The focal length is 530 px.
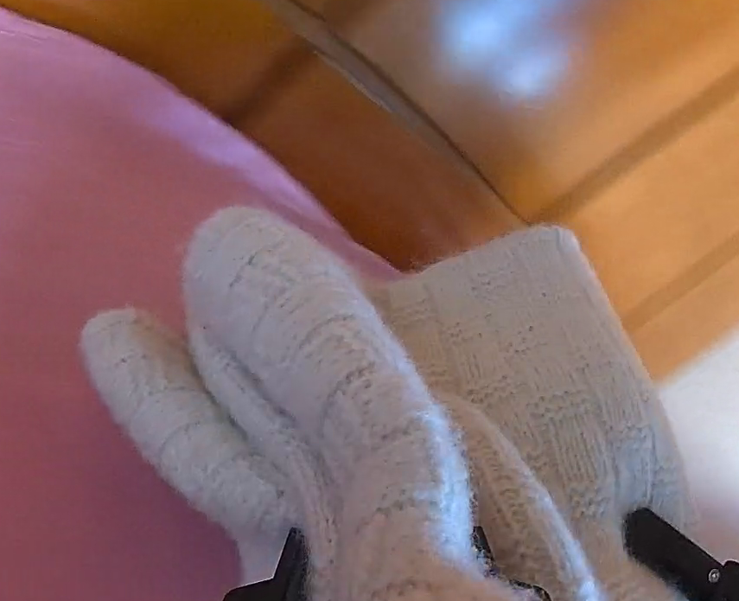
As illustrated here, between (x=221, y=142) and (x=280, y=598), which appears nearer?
(x=280, y=598)

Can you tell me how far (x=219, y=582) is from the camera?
6.91 inches

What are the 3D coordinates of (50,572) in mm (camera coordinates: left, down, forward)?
(102, 79, 129)

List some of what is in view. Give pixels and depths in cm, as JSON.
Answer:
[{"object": "knit garment", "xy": [389, 458], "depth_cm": 10.0}]

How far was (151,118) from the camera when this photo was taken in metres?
0.367

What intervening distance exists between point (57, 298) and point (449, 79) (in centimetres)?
42.2

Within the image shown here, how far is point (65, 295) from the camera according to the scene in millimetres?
209

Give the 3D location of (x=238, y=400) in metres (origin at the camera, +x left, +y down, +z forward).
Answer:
(0.033, 0.024, 0.129)

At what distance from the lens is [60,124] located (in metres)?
0.278

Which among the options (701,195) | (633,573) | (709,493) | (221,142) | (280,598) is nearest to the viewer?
(280,598)

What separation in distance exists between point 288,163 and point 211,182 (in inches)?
5.71

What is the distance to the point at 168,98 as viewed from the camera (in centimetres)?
39.2

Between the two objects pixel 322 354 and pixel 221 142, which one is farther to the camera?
pixel 221 142

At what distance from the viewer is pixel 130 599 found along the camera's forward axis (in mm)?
144

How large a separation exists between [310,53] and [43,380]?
375 millimetres

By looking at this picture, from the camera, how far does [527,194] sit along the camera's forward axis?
634 mm

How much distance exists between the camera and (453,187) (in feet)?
1.973

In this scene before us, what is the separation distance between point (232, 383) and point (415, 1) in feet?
1.399
